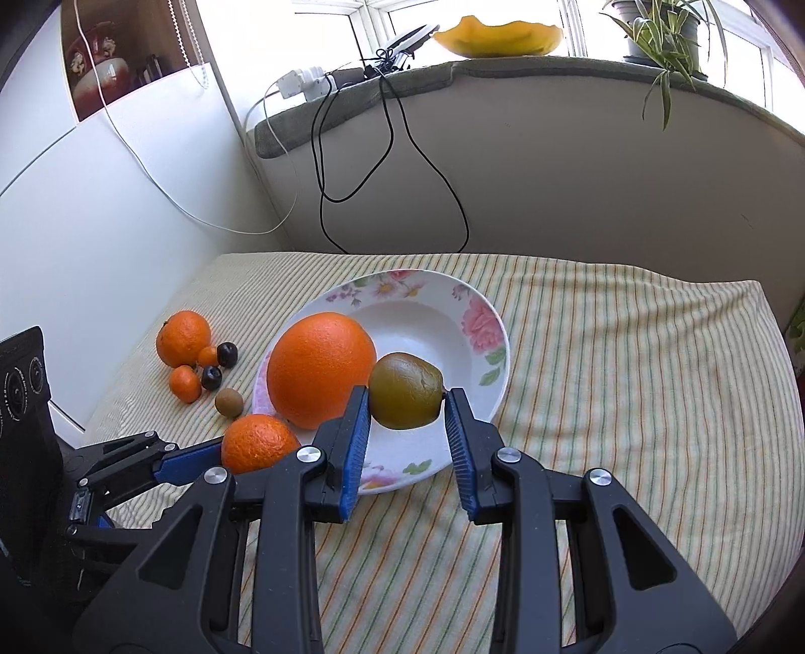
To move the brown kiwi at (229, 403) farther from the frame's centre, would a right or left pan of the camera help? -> Right
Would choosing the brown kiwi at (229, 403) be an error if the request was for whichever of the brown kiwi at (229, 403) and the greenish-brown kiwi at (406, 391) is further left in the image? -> No
